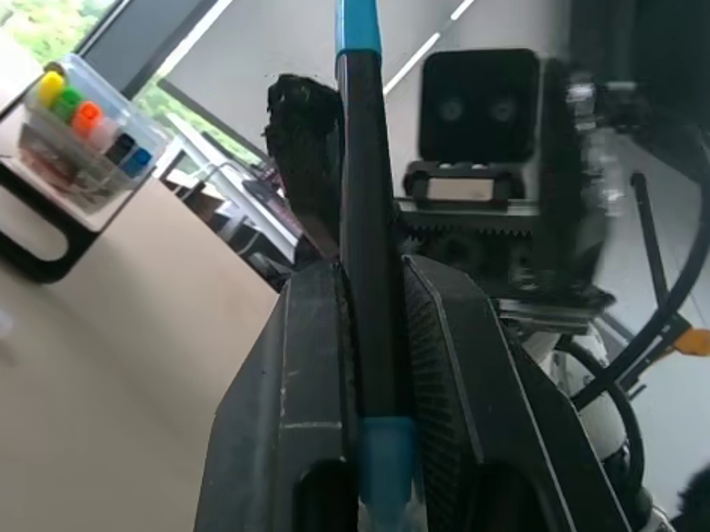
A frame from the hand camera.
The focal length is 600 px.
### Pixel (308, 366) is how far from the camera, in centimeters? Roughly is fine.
About 7cm.

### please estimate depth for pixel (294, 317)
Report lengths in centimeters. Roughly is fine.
About 8cm.

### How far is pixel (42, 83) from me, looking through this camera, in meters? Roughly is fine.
About 0.29m.

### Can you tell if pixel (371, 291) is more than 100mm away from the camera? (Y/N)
N.

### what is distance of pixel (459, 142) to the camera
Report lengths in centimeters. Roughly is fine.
About 20cm.

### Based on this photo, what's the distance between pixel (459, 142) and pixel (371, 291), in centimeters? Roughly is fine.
About 13cm.

